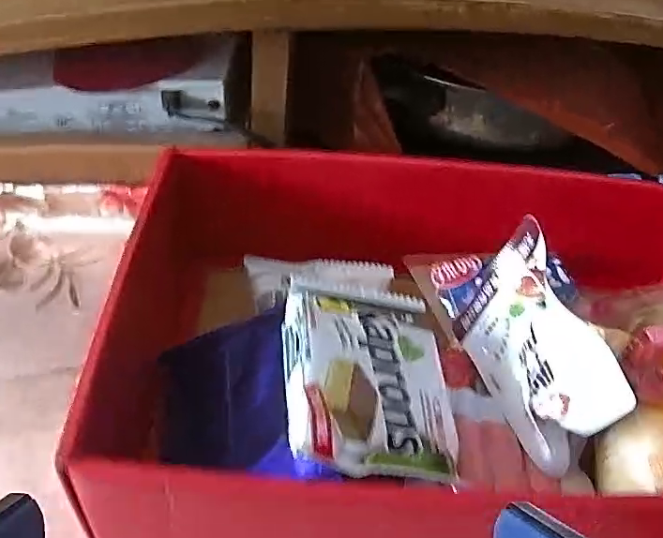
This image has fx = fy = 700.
Okay, how far behind the white pouch at (544, 348) does the surface at (479, 7) sit?
A: 0.143m
B: 0.092m
Answer: B
Okay, how far behind the green-and-white wafer pack at (366, 385) does the surface at (496, 156) sit?
A: 0.085m
B: 0.151m
C: 0.268m
D: 0.048m
Answer: C
Okay, how far behind the round bun at (661, 445) does the surface at (340, 119) sit?
A: 0.388m
B: 0.205m
C: 0.734m
D: 1.388m
Answer: B
Okay, how far behind the surface at (118, 367) does the surface at (24, 289) sit?
A: 0.024m
B: 0.103m
C: 0.039m
D: 0.063m
Answer: B
From the viewpoint of this shot, is the surface at (604, 407) under 0.093m away?
A: No
B: Yes
Answer: A
